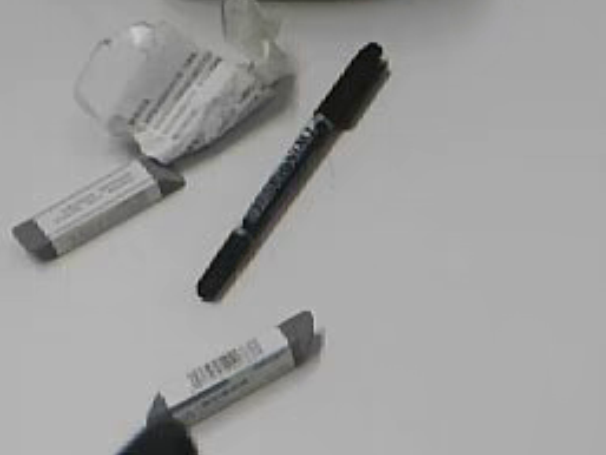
The distance from the camera to point x=116, y=86 is 46.0 cm.
In camera coordinates, point x=482, y=418 has a depth of 37.9 cm.
The distance between the camera and point x=227, y=354 comes out to 39.1 cm.
Weighing point x=48, y=12 against point x=133, y=90 for camera distance, the nearer is point x=133, y=90.
Along the camera's viewing axis, point x=203, y=187 is 46.1 cm out.
The range from the camera to point x=411, y=74 is 48.7 cm.
The actual distance between point x=227, y=354 and point x=48, y=12 is close to 21.9 cm.
